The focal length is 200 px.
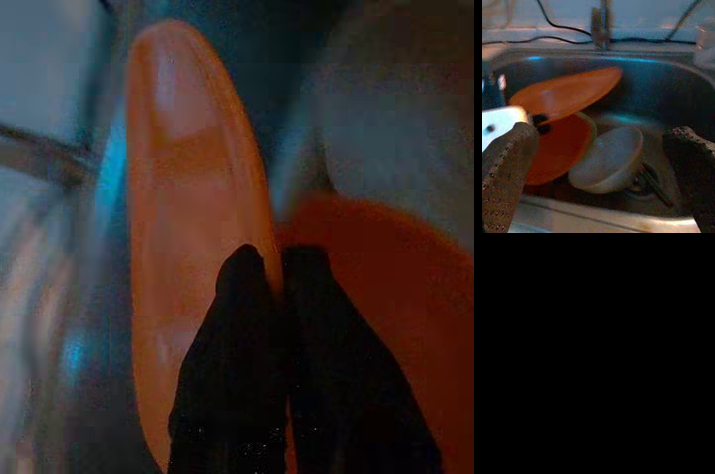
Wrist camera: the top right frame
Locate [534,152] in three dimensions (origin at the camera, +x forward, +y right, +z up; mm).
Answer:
(97, -33, -18)

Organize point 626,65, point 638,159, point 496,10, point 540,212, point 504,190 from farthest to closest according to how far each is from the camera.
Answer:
point 496,10
point 626,65
point 638,159
point 540,212
point 504,190

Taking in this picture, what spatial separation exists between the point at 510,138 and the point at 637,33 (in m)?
0.47

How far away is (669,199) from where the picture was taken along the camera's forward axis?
0.36m

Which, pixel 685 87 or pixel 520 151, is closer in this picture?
pixel 520 151

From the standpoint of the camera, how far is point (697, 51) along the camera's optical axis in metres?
0.37

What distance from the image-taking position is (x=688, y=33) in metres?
0.45

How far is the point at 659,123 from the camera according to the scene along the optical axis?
45.5 centimetres

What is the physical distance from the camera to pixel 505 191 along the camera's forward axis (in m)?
0.07

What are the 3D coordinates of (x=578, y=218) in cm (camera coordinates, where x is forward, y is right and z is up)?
(16.2, -1.7, -8.5)

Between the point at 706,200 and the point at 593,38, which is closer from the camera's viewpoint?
the point at 706,200

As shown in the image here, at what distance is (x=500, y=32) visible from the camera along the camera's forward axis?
535 millimetres

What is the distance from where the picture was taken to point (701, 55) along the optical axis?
0.36 meters

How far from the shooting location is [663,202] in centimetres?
36.2

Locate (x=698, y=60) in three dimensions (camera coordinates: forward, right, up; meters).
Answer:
(0.372, 0.185, 0.103)

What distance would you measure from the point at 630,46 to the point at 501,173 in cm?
45.2

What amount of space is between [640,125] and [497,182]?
17.10 inches

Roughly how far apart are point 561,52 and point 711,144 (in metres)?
0.43

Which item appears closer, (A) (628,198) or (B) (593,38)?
(A) (628,198)

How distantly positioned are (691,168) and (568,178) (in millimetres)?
330

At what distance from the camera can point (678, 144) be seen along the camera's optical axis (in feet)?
0.30

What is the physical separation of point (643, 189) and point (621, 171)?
0.265 feet

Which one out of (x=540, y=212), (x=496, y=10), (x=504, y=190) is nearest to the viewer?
(x=504, y=190)
